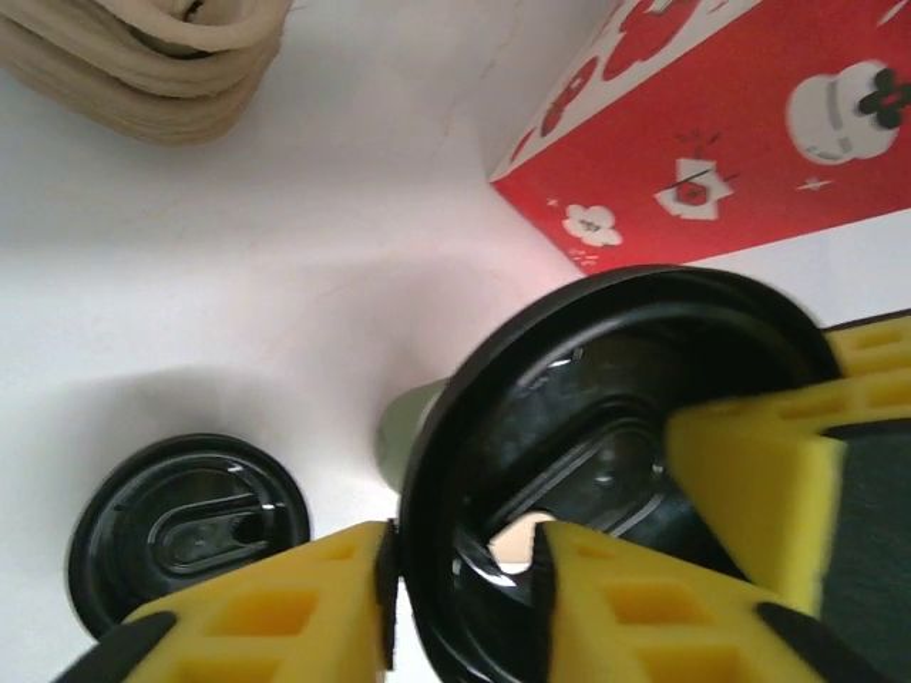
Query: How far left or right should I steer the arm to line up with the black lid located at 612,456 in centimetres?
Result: 3.1 cm right
